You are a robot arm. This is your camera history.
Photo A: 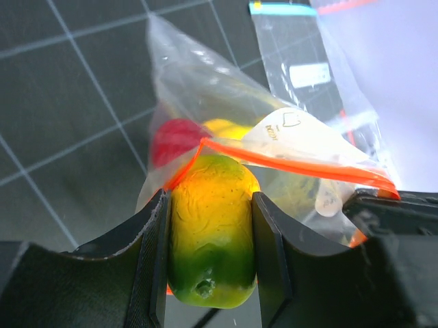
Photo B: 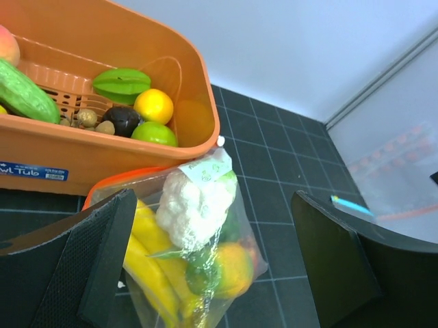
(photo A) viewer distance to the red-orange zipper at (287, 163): 5.6 inches
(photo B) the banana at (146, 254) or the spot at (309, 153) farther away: The spot at (309, 153)
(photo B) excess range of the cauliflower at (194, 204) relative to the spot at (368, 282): 8.3 inches
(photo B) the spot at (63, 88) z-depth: 17.6 inches
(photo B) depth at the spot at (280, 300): 17.9 inches
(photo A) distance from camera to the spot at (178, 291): 4.6 inches
